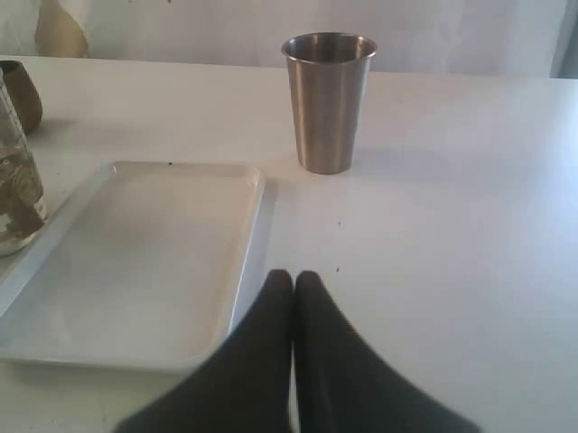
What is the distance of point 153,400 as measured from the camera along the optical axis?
0.267 meters

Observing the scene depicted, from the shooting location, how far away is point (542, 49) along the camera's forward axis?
0.681 meters

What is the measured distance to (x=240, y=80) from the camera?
709 mm

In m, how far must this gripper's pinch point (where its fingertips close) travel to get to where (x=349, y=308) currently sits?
0.209

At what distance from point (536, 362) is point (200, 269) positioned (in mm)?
241

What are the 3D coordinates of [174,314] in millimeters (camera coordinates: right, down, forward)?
(-81, 84, 320)

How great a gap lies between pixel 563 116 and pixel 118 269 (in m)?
0.543

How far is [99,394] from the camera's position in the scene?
272 millimetres

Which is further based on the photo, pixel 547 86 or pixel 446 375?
pixel 547 86

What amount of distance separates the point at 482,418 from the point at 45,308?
0.300m

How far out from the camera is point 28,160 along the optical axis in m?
0.373

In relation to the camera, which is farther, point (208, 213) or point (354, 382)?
point (208, 213)

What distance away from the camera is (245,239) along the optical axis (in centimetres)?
37.6

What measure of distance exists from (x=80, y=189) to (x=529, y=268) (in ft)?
1.337

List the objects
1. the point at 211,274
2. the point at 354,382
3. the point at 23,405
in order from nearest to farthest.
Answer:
the point at 354,382 < the point at 23,405 < the point at 211,274

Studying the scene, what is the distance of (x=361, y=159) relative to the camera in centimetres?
49.2

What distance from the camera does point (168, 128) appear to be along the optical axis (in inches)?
22.54

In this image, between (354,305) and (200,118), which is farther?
(200,118)

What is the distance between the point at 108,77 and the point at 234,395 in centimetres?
76.6

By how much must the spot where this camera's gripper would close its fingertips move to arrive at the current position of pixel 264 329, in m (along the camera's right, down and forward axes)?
(-0.006, -0.008, -0.035)

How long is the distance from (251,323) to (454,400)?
0.731 feet

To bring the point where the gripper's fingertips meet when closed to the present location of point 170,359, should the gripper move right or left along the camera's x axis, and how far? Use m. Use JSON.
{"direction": "left", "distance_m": 0.077}

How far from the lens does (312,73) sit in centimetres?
38.9

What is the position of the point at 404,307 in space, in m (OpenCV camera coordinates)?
(0.083, 0.079, 0.319)

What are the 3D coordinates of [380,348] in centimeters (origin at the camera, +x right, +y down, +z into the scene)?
(6.0, 9.9, 29.1)

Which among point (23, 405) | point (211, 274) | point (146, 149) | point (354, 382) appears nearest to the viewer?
point (354, 382)

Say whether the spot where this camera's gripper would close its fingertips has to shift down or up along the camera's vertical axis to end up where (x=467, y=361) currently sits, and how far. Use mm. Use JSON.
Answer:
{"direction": "down", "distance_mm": 70}
